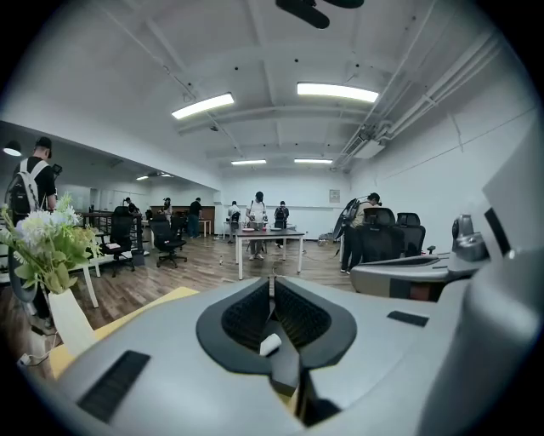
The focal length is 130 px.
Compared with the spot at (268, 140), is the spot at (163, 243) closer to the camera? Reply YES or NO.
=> YES
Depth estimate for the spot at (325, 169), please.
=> Around 5.16 m.
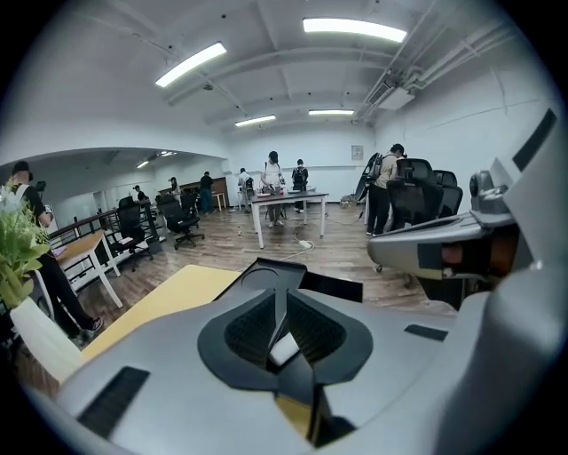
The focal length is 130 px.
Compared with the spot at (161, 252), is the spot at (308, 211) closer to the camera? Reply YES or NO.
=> NO
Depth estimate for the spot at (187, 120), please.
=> Around 2.80 m.
